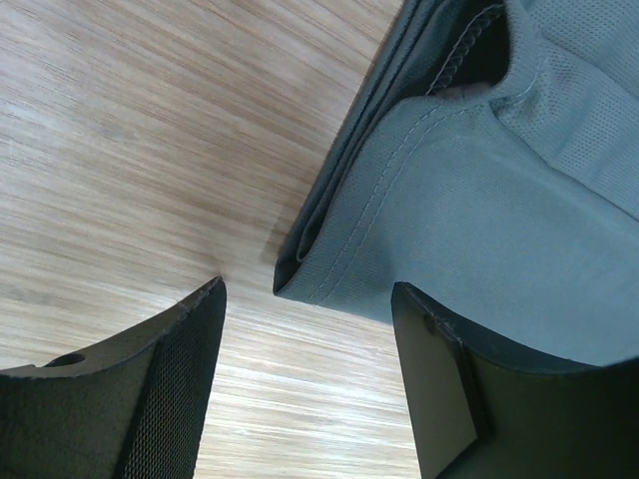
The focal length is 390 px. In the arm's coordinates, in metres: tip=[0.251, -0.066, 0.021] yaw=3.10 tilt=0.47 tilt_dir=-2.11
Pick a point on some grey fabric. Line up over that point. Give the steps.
Grey fabric: pixel (491, 199)
Spot straight below the gripper: (311, 289)
Error right in the image ≈ 0.075 m
Error up in the image ≈ 0.029 m
Image right, in the arm's axes = (cos(yaw), sin(yaw)) = (cos(3.10), sin(3.10)) = (-0.999, 0.042)
Image up, in the arm's axes = (-sin(yaw), cos(yaw)) = (-0.042, -0.999)
Move = error right × image right + error up × image up = 0.075 × (-0.999, 0.042) + 0.029 × (-0.042, -0.999) = (-0.076, -0.026) m
Goal = tip + move = (0.251, -0.066) + (-0.076, -0.026) = (0.175, -0.092) m
Length of the move = √((-0.076)² + (-0.026)²) = 0.080 m
Already lined up (within 0.02 m)? 0.080 ≥ 0.02, so no
